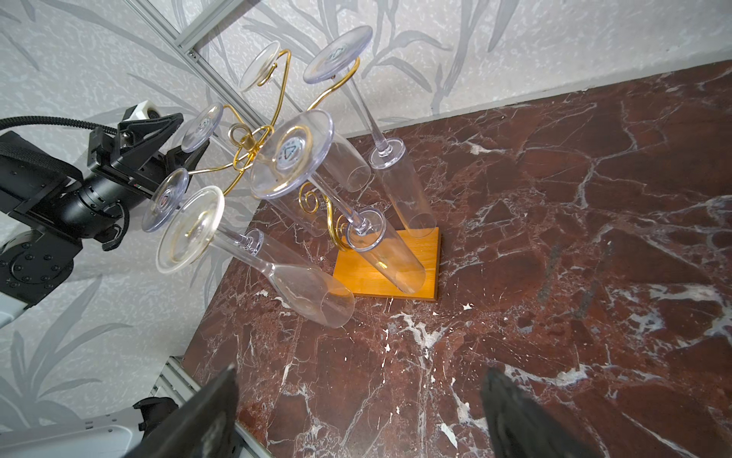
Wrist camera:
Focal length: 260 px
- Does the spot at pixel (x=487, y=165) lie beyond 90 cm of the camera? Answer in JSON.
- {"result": false}
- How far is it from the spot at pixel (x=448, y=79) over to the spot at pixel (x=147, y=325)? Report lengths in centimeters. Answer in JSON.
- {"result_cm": 97}
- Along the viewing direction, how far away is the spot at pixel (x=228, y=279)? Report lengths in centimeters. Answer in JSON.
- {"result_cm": 77}
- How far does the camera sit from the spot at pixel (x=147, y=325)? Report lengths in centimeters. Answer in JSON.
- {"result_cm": 71}
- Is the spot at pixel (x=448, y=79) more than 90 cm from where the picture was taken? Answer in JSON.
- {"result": false}
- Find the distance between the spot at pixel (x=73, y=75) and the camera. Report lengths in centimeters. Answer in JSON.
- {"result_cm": 57}
